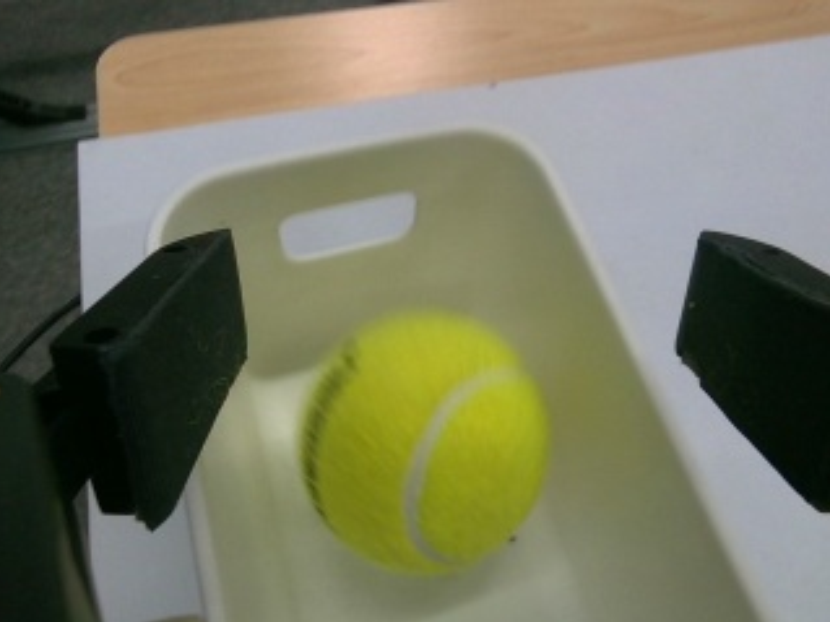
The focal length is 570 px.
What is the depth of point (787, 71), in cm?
32.1
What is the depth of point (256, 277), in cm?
17.9
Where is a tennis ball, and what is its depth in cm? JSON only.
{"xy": [425, 441], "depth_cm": 14.1}
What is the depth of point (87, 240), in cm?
24.3
